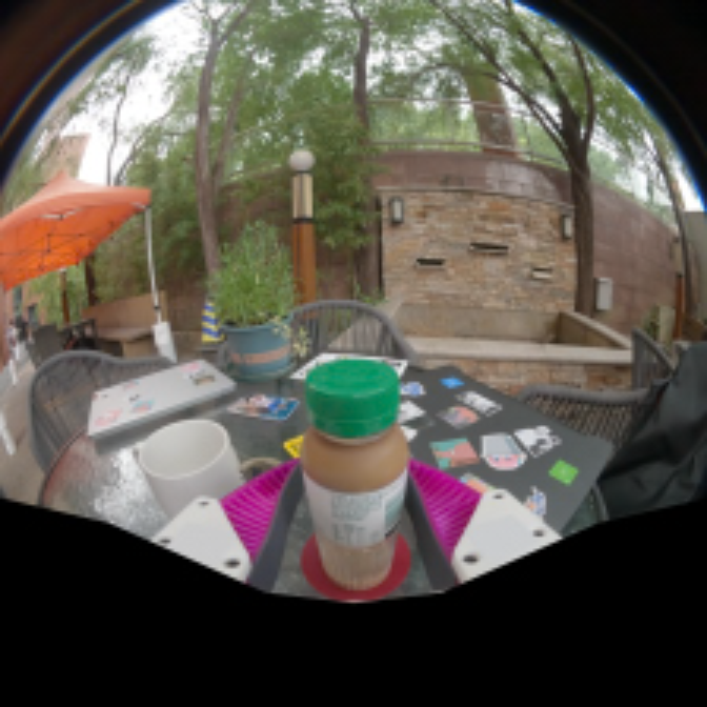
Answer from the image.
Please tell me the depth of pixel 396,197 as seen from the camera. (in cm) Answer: 281.8 cm.
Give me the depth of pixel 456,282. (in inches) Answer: The depth is 118.0 in.
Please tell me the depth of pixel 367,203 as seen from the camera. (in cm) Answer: The camera is 255.5 cm from pixel 367,203.
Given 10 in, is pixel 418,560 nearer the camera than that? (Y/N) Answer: Y
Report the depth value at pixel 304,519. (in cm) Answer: I'd say 22.2 cm.
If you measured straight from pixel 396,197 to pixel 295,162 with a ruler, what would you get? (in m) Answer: About 1.276 m apart.
